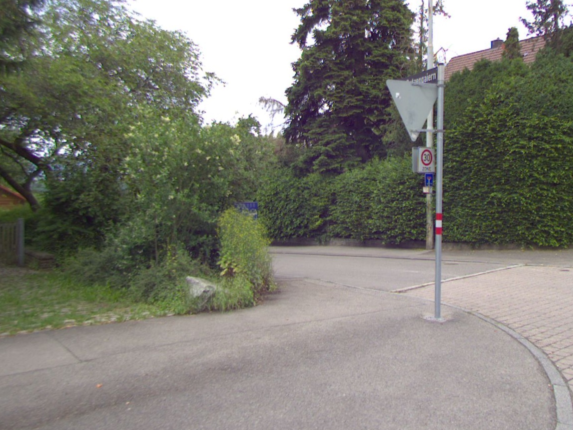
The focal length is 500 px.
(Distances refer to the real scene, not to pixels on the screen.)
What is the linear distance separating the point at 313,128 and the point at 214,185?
45.8 ft

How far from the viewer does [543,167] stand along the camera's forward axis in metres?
13.8

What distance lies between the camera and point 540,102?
13810 mm

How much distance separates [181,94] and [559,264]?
13.0 metres

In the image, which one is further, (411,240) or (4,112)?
(411,240)

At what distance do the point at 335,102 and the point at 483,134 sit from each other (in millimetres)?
7790

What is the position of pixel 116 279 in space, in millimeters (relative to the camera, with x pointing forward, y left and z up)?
(8877, 2907, -1059)

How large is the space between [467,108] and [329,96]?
740 centimetres

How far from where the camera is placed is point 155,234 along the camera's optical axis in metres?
8.75

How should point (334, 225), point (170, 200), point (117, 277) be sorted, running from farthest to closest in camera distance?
1. point (334, 225)
2. point (117, 277)
3. point (170, 200)

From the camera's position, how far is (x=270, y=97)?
79.5 feet

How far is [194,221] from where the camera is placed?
28.0ft

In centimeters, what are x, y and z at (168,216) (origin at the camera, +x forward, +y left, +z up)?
(769, 177, -2)

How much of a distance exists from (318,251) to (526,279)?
34.9 ft

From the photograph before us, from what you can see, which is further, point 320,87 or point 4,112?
point 320,87

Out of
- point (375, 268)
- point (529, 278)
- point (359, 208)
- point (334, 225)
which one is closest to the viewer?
point (529, 278)

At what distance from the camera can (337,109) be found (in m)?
21.3

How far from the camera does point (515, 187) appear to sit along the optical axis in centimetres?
1429

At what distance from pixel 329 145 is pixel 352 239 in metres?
4.02

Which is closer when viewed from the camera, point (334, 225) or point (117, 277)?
point (117, 277)

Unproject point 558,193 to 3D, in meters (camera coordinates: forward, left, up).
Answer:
(13.80, -7.90, 0.59)

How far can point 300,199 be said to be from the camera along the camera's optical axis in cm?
2204

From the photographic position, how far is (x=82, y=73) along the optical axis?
45.8 ft
